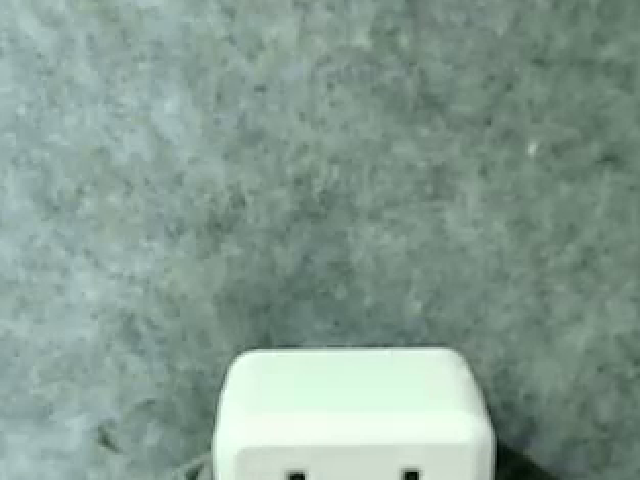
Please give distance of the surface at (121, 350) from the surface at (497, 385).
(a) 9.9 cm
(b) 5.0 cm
b
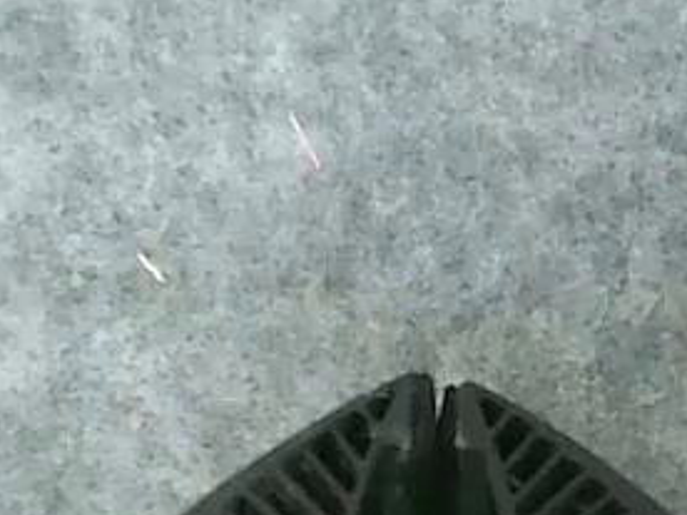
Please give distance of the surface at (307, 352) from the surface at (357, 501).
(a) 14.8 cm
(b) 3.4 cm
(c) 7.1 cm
b
